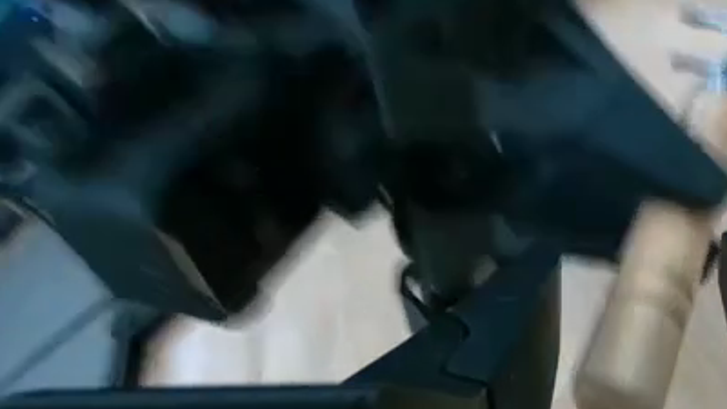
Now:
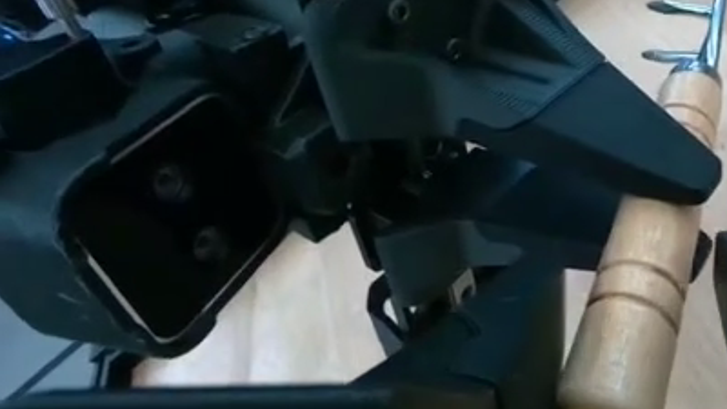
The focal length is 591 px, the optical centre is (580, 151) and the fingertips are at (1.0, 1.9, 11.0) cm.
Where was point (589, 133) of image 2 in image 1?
[617, 137]
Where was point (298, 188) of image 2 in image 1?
[342, 177]
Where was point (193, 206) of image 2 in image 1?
[253, 193]
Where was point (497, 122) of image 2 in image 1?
[533, 130]
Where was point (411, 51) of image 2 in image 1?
[459, 66]
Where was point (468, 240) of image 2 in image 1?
[497, 232]
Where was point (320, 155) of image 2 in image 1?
[366, 151]
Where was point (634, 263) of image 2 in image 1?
[649, 262]
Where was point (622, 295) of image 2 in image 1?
[638, 291]
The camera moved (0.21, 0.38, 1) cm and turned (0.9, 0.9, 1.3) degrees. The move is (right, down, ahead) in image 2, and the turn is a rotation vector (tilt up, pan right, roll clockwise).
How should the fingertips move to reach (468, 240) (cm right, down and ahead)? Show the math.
In image 1: (497, 232)
Lens distortion: small, but there's too little parallax to triangulate reliably
Estimated depth ≈ 14.1 cm
Right of the camera = (x - centre x) * depth / focal length = (468 - 580) * 14.1 / 591 = -2.7 cm
Down from the camera = (y - centre y) * depth / focal length = (240 - 151) * 14.1 / 591 = 2.1 cm
Offset = (right, down, depth) - fingertips = (-2.7, 2.1, 14.1) - (1.0, 1.9, 11.0) = (-3.7, 0.2, 3.1) cm
Would closing now pinch that exact spot? no
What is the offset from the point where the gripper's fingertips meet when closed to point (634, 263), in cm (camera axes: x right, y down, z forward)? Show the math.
In image 1: (649, 262)
Lens distortion: small
With the camera's turn undone = (649, 262) rotated by (-0.9, -0.9, -1.3) degrees = (642, 270)
Shift in x = 642 - 634 = 8 px, too small to triangulate
Estimated depth ≈ 9.6 cm
Right of the camera = (x - centre x) * depth / focal length = (634 - 580) * 9.6 / 591 = 0.9 cm
Down from the camera = (y - centre y) * depth / focal length = (263 - 151) * 9.6 / 591 = 1.8 cm
Offset = (right, down, depth) - fingertips = (0.9, 1.8, 9.6) - (1.0, 1.9, 11.0) = (-0.1, -0.1, -1.4) cm
Would closing now pinch that exact spot? yes
